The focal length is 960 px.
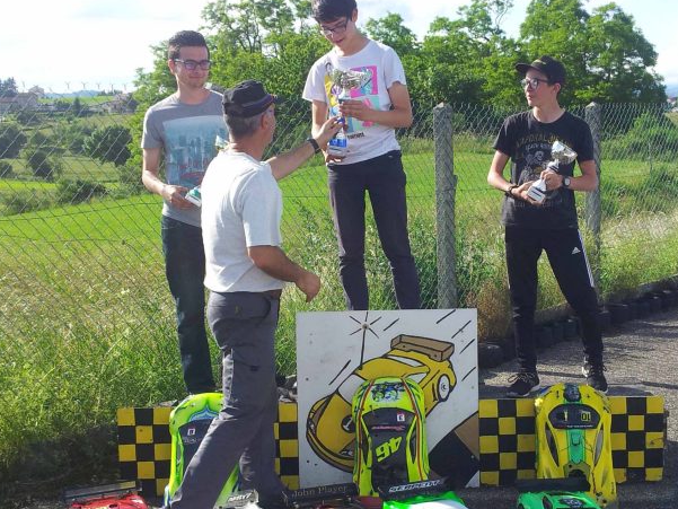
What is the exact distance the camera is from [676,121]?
11.2 metres

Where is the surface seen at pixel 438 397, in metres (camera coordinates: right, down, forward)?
(0.54, 0.78, 5.19)

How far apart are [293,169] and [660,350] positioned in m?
4.63

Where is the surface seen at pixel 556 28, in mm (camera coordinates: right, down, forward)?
(12974, -13405, 57450)

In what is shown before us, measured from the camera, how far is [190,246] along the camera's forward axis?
541cm

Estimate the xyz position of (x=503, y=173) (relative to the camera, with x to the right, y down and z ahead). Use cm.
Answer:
(105, -51, 608)

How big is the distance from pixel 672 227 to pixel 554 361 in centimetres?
434

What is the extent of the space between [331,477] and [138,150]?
271 centimetres

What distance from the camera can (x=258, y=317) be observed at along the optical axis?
4318mm

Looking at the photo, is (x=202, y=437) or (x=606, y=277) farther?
(x=606, y=277)

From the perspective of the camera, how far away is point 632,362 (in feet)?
25.5

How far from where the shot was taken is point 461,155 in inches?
330

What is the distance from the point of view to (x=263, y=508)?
4797mm

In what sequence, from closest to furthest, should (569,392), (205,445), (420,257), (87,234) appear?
(205,445), (569,392), (87,234), (420,257)

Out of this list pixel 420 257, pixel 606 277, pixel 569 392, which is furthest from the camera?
pixel 606 277

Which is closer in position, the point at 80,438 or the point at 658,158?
the point at 80,438

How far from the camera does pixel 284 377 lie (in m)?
6.10

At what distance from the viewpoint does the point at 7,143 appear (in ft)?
18.9

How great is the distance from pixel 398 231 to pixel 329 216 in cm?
235

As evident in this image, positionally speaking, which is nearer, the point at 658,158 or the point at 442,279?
the point at 442,279

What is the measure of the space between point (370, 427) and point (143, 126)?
7.15 ft

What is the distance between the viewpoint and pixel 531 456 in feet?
16.9

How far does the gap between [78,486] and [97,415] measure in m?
0.51
